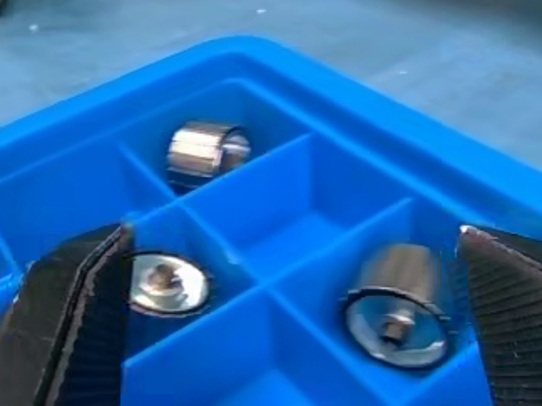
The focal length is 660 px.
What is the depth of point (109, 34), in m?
0.446
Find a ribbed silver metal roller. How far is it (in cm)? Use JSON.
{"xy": [206, 151], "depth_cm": 24.6}
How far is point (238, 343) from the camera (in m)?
0.184
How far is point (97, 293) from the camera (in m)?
0.081
